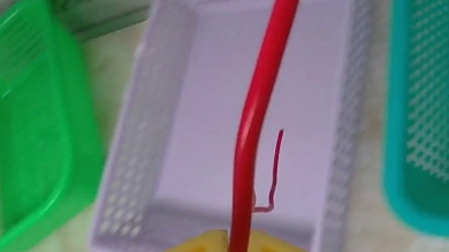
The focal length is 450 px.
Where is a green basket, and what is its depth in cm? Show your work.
Pixel: (18, 144)
Endpoints: (18, 1), (18, 251)
Size in pixels = 251 − 1 = 250 px
True size ≈ 37.2 cm
Depth = focal length × true size ÷ size in pixels = 450 × 37.2 ÷ 250 = 67.0 cm
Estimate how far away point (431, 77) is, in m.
0.367
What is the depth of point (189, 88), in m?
0.580
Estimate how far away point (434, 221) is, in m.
0.287
